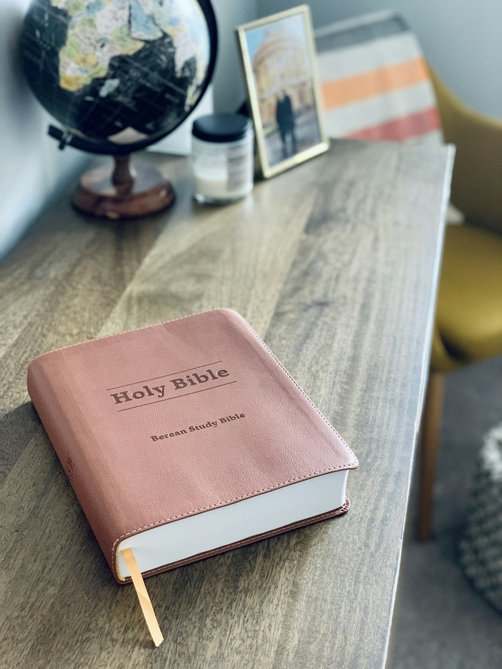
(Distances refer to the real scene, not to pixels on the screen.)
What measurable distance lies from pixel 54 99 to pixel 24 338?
0.94 feet

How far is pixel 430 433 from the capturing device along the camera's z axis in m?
1.35

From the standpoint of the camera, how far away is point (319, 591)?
47 centimetres

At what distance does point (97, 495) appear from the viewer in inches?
18.8

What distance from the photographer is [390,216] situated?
0.95 m

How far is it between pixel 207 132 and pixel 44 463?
0.51 meters

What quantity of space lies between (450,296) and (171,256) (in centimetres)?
65

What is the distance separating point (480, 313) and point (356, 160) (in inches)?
15.0

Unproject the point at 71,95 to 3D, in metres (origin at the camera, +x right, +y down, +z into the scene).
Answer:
(-0.21, -0.27, 0.77)

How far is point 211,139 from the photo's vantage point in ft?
2.95

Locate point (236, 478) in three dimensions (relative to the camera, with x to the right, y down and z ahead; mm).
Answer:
(-11, 104, 486)

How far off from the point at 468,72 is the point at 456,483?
3.51 ft

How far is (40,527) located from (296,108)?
773 mm

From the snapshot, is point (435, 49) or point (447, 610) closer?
point (447, 610)

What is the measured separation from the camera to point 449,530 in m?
1.45

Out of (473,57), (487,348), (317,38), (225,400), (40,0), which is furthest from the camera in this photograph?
(473,57)

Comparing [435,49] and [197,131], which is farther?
[435,49]

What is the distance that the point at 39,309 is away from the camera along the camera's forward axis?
0.75 metres

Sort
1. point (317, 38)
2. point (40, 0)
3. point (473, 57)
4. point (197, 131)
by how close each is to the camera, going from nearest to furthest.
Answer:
point (40, 0), point (197, 131), point (317, 38), point (473, 57)

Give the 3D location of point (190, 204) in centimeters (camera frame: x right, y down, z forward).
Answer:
(-9, -19, 97)

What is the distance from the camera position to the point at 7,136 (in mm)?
827

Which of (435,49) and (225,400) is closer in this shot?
(225,400)

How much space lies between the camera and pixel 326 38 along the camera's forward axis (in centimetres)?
148
